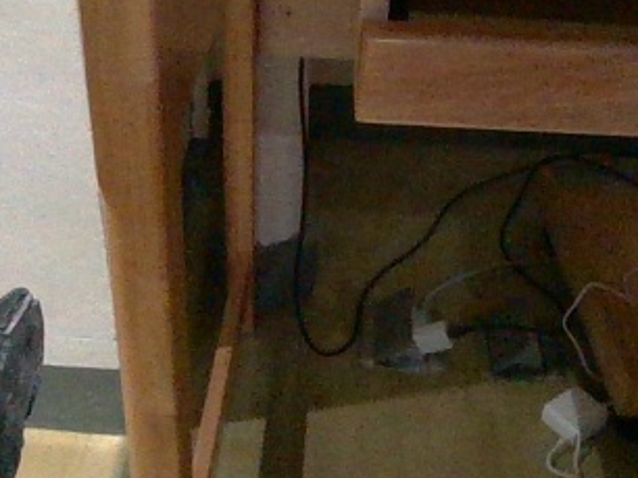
**Please compute the straight-line distance between the spot at column 526, row 84 and the spot at column 322, row 280. I need it in inches. Round it. Leave out the unit.**
35

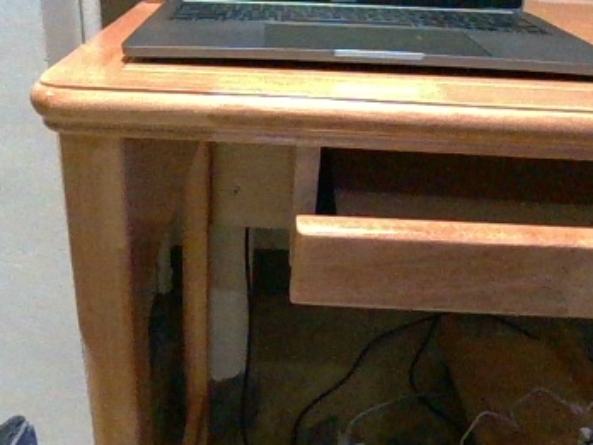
**Please compute the straight-line distance between the spot at column 387, row 205 and the spot at column 307, row 246. I need it in inches. Round it. Leave out the unit.**
3

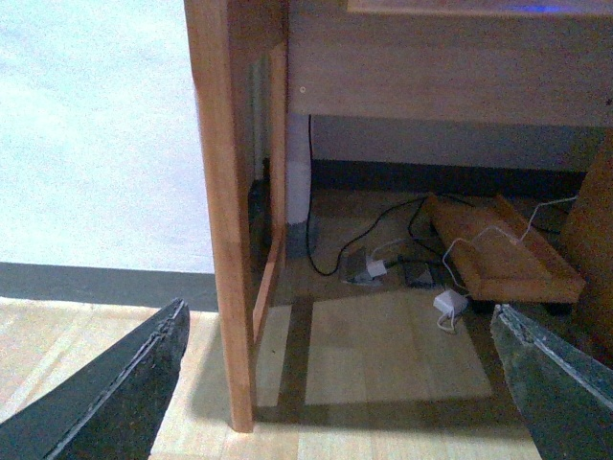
**Please compute the straight-line distance between the spot at column 117, row 106 and the spot at column 310, row 81. I need it in inches. Round it. Leave out the unit.**
14

